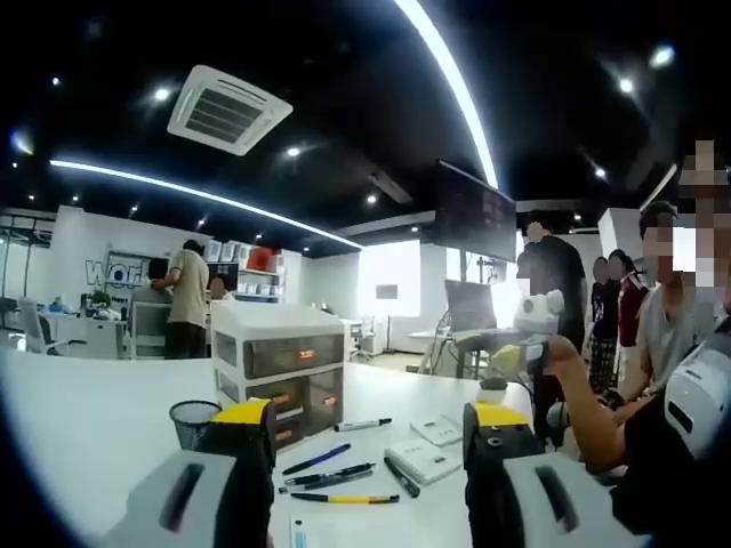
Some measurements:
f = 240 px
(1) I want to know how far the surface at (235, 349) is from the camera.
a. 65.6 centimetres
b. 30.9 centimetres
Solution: b
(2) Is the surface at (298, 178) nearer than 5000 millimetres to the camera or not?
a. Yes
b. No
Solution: a
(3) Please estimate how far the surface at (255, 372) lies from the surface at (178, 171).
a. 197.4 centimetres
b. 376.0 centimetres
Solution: b
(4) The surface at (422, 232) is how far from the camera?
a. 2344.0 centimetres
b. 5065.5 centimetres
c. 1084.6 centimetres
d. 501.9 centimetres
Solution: d
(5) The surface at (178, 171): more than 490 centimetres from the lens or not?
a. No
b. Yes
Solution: a
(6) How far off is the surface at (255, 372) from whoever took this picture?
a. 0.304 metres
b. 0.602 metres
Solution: a
